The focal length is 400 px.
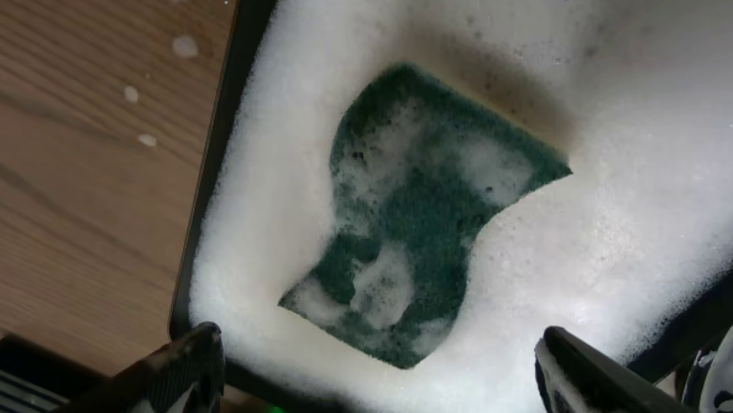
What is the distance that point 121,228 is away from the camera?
0.736 feet

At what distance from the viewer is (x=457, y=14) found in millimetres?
122

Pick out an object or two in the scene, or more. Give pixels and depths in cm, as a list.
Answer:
- green sponge (414, 217): 14.5 cm

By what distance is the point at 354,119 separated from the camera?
136mm

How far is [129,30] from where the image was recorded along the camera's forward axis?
16.9 centimetres

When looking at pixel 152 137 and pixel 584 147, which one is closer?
pixel 584 147

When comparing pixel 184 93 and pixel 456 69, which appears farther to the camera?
pixel 184 93

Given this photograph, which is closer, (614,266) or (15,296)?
(614,266)

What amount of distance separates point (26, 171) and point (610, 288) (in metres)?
0.290

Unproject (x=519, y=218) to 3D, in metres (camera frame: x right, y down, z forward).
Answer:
(0.057, 0.004, 0.147)

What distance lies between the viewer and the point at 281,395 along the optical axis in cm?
21.0

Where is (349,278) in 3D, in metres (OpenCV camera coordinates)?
(-0.007, 0.029, 0.163)

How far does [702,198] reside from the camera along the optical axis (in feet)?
0.428

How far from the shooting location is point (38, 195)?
226mm

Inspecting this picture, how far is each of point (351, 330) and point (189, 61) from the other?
5.25 inches

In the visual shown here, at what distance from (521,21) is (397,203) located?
7.0 cm

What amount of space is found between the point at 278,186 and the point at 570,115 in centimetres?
11.0

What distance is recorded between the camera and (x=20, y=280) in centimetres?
26.4
